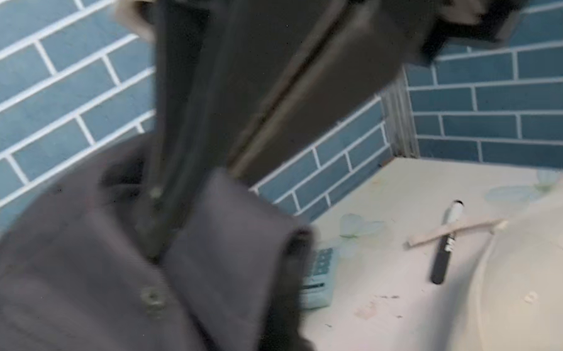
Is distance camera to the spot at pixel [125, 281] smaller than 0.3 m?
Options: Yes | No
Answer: Yes
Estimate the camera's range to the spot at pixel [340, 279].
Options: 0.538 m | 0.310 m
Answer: 0.538 m
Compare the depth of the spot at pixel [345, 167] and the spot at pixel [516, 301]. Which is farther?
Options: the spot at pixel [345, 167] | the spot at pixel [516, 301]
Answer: the spot at pixel [345, 167]
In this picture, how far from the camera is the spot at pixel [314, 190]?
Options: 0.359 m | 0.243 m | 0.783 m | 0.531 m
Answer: 0.783 m
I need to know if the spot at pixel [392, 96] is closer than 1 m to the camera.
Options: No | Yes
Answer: Yes
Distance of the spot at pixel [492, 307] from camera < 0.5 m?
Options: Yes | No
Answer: Yes
